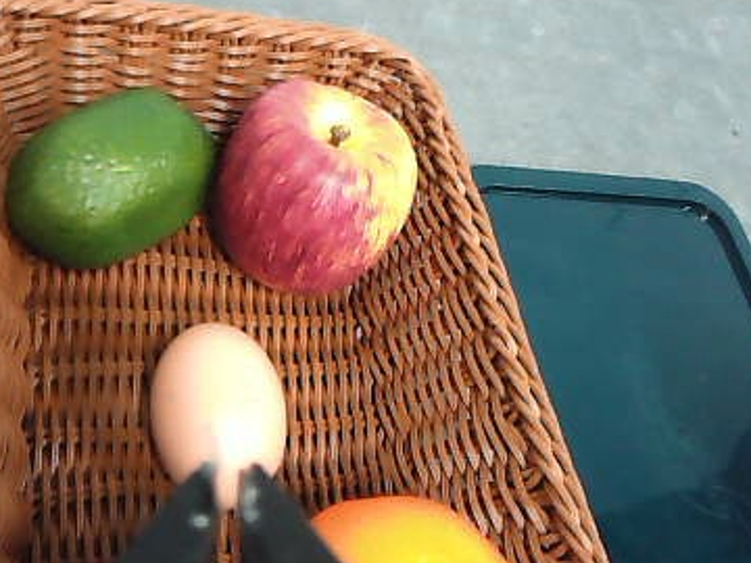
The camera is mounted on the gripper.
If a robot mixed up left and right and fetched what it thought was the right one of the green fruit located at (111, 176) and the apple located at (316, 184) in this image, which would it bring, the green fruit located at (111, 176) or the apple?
the green fruit
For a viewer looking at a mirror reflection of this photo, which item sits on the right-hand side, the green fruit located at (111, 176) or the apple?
the green fruit
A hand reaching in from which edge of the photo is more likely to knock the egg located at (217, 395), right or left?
left
